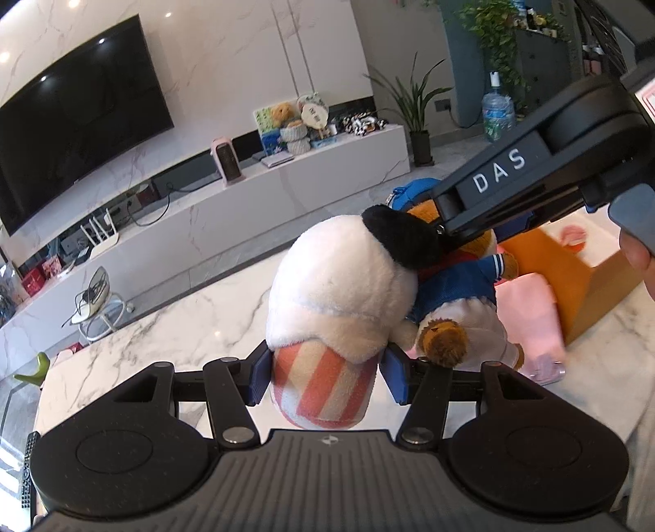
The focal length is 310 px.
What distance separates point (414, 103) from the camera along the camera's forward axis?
5.248ft

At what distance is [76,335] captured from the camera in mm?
1186

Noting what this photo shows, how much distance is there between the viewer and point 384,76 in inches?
65.00

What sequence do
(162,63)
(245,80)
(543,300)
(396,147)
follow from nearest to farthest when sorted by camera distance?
1. (543,300)
2. (162,63)
3. (245,80)
4. (396,147)

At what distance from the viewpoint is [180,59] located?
113.6 centimetres

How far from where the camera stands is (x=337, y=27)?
136.8cm

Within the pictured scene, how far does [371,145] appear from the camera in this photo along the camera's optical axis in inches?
62.25

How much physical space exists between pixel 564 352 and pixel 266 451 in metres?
0.313

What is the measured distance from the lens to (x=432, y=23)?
154.1cm

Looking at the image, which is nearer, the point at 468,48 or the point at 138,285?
the point at 138,285

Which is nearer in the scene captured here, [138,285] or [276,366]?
[276,366]

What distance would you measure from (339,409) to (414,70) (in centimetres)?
223.2

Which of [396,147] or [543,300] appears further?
[396,147]

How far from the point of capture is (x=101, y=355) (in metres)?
0.457

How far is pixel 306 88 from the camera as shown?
1518 millimetres

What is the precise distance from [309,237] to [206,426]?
0.309m

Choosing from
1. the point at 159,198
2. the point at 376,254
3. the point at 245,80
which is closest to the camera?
the point at 376,254

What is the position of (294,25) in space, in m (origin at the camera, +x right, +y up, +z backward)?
(-0.195, 1.393, -1.277)

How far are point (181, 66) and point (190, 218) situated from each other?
828 millimetres

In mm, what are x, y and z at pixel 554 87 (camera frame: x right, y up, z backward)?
(2125, 1761, -1867)

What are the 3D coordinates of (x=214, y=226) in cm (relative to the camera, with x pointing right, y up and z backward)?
(-57.3, 23.5, -143.2)

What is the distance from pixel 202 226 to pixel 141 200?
0.451 metres

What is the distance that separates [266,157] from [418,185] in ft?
5.163
